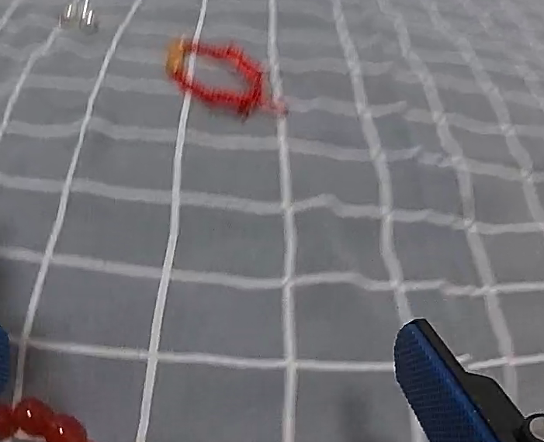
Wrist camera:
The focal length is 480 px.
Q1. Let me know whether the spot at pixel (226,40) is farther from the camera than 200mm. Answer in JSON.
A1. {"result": true}

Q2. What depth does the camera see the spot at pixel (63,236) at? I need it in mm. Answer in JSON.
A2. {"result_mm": 188}

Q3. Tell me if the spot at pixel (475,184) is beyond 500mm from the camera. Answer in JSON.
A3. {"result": false}

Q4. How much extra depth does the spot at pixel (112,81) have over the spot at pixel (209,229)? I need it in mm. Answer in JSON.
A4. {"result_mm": 46}

